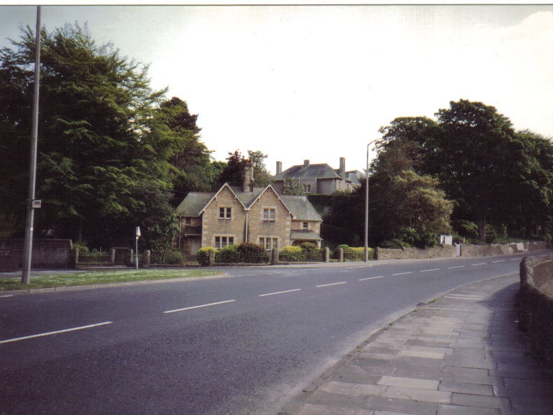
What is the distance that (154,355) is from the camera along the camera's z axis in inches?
250

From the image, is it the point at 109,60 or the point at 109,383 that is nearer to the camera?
the point at 109,383

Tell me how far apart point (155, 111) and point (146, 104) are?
101 cm

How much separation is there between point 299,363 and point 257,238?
41.6 meters

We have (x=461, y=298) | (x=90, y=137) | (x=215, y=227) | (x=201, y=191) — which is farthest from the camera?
(x=201, y=191)

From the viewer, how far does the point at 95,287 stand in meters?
15.3

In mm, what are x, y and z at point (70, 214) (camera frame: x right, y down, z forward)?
(-11428, 388, 24569)

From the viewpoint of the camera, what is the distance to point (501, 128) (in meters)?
25.5

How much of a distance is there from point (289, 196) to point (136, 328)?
46.4 metres

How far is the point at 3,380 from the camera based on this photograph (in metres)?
4.97

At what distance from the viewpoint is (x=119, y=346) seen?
6.78 metres

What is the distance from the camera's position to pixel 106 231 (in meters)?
36.5

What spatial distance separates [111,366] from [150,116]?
1859 cm

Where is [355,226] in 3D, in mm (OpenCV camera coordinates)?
(9620, 2306, 54942)

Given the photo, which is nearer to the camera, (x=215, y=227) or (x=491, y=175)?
(x=491, y=175)

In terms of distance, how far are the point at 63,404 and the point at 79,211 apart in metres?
23.9

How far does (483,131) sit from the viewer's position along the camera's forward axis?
32.9 m

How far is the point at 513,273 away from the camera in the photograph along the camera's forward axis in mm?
25460

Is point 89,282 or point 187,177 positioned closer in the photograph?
point 89,282

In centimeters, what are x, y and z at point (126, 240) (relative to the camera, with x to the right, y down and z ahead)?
(-1333, 298, 3954)

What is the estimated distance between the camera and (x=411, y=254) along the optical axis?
44.0 metres

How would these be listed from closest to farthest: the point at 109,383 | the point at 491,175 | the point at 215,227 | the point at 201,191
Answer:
the point at 109,383
the point at 491,175
the point at 215,227
the point at 201,191

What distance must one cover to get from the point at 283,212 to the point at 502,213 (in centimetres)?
2144
